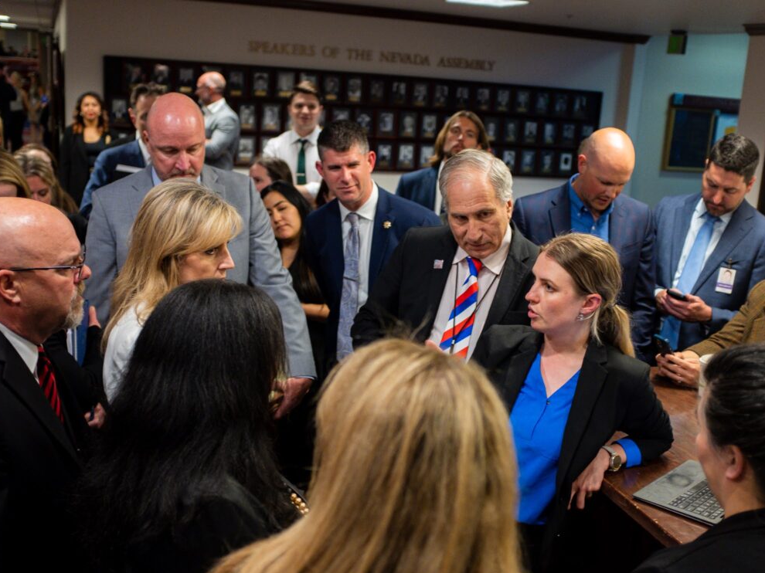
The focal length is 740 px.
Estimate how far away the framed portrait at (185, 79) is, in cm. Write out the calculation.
Endpoints: (186, 67), (186, 93)
True size ≈ 28.1 cm
Apparent size = 93 − 67 = 26 px
Distance = focal length × true size ÷ apparent size = 740 × 28.1 ÷ 26 = 799.8 cm
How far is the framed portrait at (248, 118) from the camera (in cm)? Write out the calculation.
Endpoints: (247, 103), (247, 130)
True size ≈ 28.9 cm
Apparent size = 130 − 103 = 27 px
Distance = focal length × true size ÷ apparent size = 740 × 28.9 ÷ 27 = 792.1 cm
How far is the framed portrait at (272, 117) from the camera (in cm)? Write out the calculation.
Endpoints: (271, 103), (271, 132)
True size ≈ 31.9 cm
Apparent size = 132 − 103 = 29 px
Distance = focal length × true size ÷ apparent size = 740 × 31.9 ÷ 29 = 814.0 cm
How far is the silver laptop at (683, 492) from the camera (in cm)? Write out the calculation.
Endpoints: (634, 499), (697, 461)
True size ≈ 20.1 cm
Apparent size = √((697 − 634)² + (499 − 461)²) = 74 px
Distance = focal length × true size ÷ apparent size = 740 × 20.1 ÷ 74 = 201.0 cm
